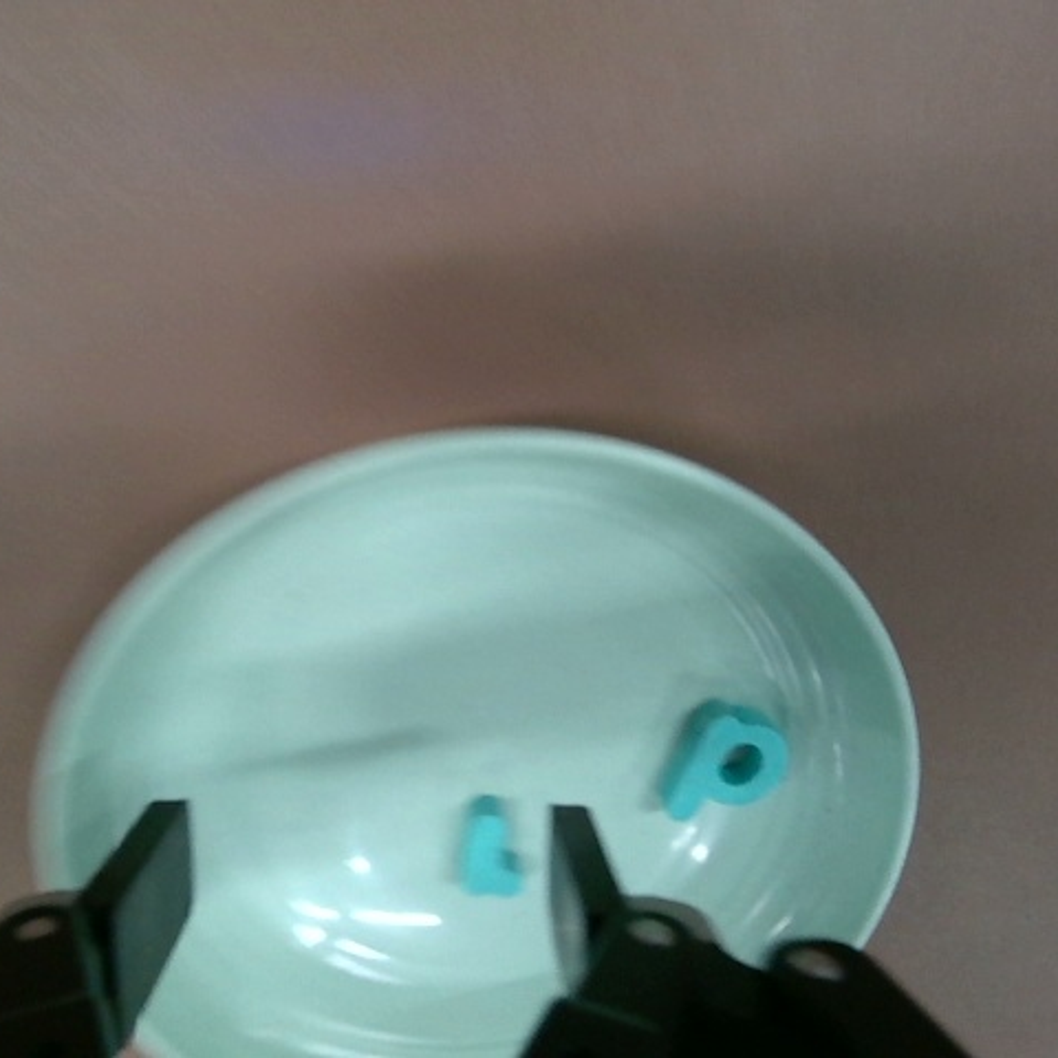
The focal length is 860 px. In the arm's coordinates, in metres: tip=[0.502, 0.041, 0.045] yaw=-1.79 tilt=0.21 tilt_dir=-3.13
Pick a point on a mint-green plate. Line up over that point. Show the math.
Mint-green plate: pixel (428, 622)
Where the gripper would land: (374, 724)
Error right in the image ≈ 0.014 m
Error up in the image ≈ 0.027 m
Image right, in the arm's axes = (cos(yaw), sin(yaw)) = (cos(-1.79), sin(-1.79)) = (-0.217, -0.976)
Image up, in the arm's axes = (-sin(yaw), cos(yaw)) = (0.976, -0.217)
Move = error right · image right + error up · image up = 0.014 · (-0.217, -0.976) + 0.027 · (0.976, -0.217) = (0.023, -0.020) m
Goal = tip + move = (0.502, 0.041) + (0.023, -0.020) = (0.525, 0.021) m
Distance to move = √(0.023² + (-0.020)²) = 0.030 m
Lined up to begin with (within 0.02 m)? 0.030 ≥ 0.02, so no
